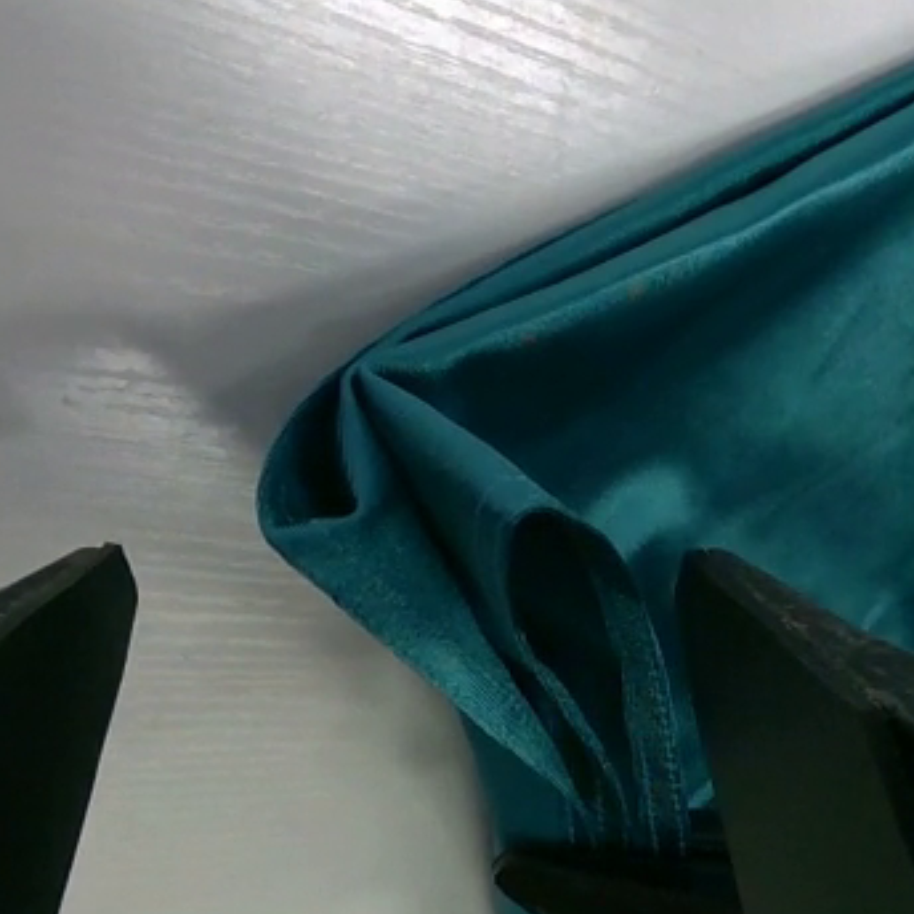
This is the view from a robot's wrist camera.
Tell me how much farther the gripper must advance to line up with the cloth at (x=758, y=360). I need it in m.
0.084 metres
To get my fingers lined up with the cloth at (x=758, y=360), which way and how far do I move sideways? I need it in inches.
right 3.1 inches
